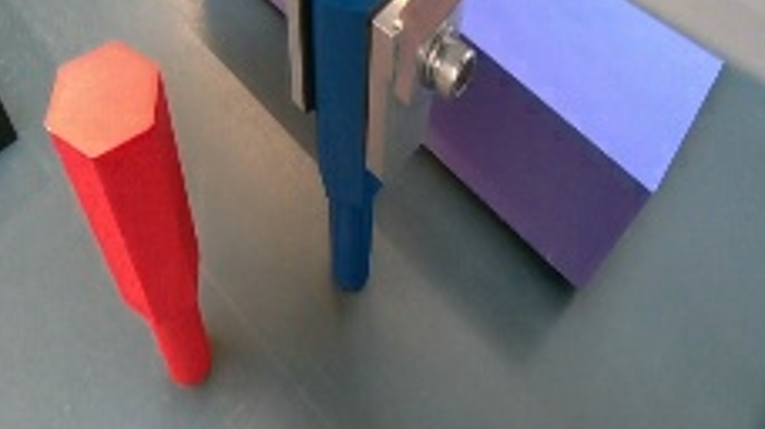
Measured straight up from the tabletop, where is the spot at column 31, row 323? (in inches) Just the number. 0.0
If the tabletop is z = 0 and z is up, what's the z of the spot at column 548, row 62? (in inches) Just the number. 2.1
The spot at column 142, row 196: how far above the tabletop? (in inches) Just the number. 3.4
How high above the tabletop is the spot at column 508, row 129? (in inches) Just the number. 1.5
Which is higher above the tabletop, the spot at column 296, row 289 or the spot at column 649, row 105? spot at column 649, row 105
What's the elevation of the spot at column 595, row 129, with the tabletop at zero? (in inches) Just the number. 2.1
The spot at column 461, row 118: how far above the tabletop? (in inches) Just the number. 1.1
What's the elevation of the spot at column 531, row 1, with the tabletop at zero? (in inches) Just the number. 2.1
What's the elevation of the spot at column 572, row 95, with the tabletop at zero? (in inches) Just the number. 2.1
